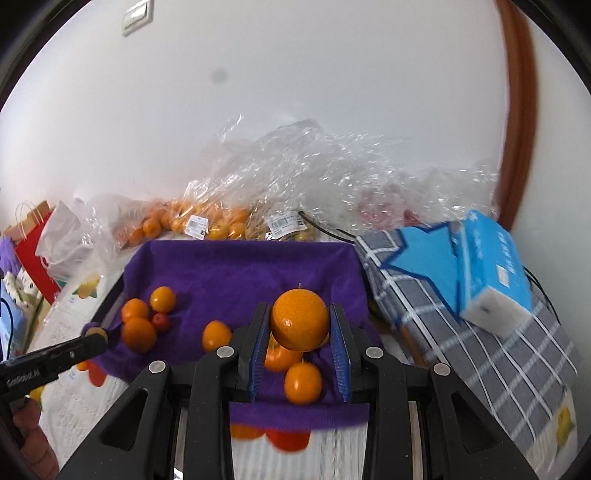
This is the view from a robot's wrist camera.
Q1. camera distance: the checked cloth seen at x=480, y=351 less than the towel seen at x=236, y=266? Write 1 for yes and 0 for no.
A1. 1

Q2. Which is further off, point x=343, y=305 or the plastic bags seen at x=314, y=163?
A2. The plastic bags seen at x=314, y=163

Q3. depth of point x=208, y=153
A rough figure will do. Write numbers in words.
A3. Thirty-nine centimetres

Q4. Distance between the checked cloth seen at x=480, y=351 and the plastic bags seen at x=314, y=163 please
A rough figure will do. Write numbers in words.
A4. Thirty-six centimetres

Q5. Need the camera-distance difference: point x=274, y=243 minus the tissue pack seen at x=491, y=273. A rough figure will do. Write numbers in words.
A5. Fourteen centimetres

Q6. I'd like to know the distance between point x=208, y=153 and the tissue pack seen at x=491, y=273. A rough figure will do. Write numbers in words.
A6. Forty-eight centimetres

